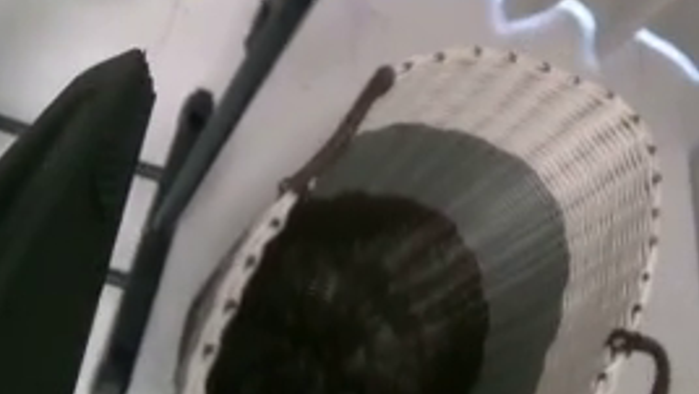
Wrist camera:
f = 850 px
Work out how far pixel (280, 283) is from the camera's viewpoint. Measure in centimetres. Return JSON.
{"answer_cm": 107.8}
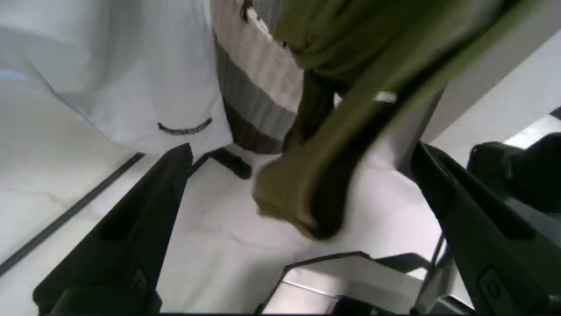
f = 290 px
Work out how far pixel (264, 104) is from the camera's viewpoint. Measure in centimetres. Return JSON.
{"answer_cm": 63.4}
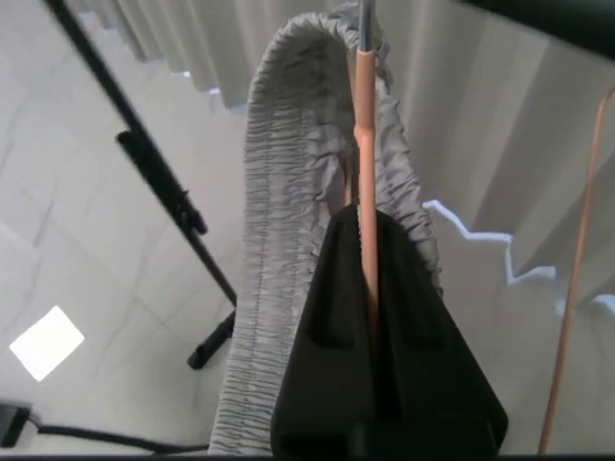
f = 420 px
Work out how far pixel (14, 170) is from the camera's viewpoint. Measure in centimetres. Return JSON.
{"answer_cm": 158.3}
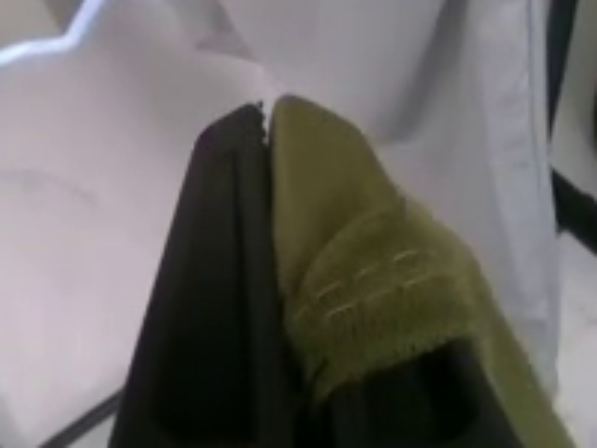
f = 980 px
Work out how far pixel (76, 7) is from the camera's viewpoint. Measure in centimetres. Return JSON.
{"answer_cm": 136.7}
